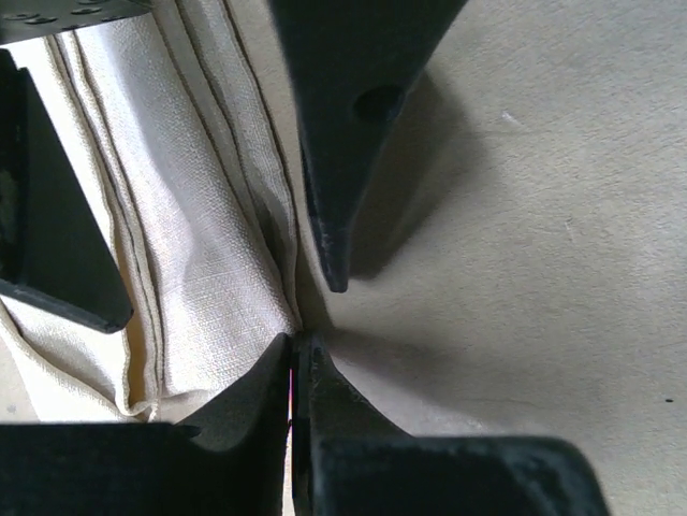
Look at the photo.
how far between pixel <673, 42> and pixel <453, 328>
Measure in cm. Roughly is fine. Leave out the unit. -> 8
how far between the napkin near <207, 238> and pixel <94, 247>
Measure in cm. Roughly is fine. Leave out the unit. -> 4
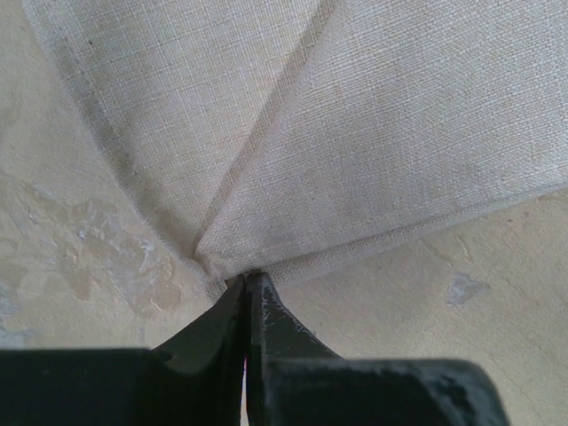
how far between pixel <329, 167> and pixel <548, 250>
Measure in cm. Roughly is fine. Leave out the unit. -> 10
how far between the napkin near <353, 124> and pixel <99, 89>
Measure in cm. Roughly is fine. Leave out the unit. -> 9
